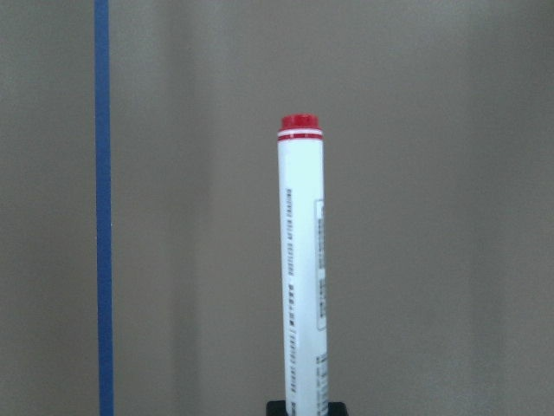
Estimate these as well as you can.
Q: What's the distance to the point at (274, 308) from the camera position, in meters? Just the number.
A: 0.277
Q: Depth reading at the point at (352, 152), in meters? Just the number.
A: 0.274
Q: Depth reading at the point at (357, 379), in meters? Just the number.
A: 0.280
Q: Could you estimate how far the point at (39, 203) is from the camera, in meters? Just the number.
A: 0.274
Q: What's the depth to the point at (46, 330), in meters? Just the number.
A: 0.277
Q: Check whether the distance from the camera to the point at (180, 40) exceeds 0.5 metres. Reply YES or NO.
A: NO
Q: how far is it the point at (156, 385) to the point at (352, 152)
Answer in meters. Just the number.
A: 0.210
